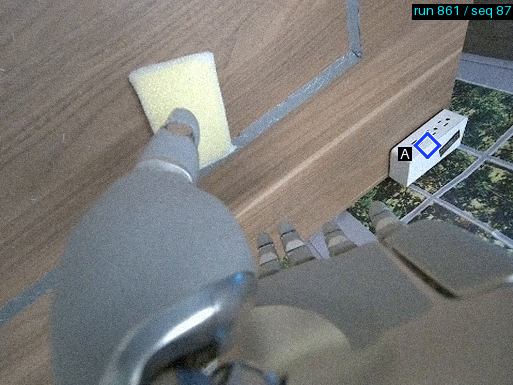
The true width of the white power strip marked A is 7.7 centimetres.
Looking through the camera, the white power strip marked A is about 43.5 centimetres away.
